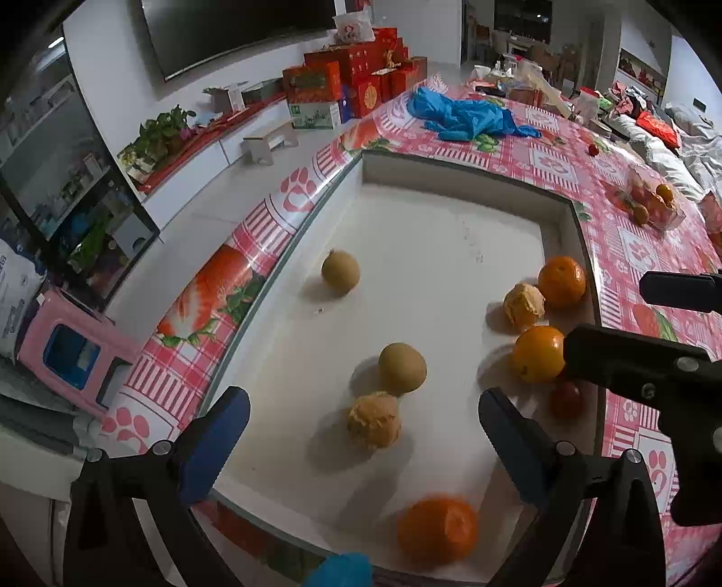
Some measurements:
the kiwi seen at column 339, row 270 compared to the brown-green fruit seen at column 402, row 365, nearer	The brown-green fruit
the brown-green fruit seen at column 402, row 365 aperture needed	2.5 cm
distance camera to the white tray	20.0 cm
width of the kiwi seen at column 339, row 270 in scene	2.7 cm
